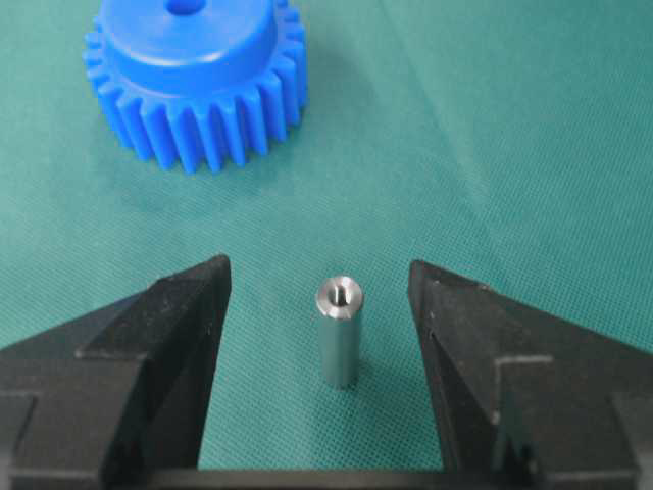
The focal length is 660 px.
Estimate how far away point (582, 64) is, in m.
0.27
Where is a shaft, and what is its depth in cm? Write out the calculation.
Pixel: (338, 332)
Opposite edges: (319, 332), (360, 332)
Apparent size = 360 − 319 = 41 px
Physical size ≈ 1.0 cm
Depth = focal length × physical size ÷ apparent size = 660 × 1.0 ÷ 41 = 16.1 cm
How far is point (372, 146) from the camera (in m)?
0.25
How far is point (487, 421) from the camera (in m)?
0.11
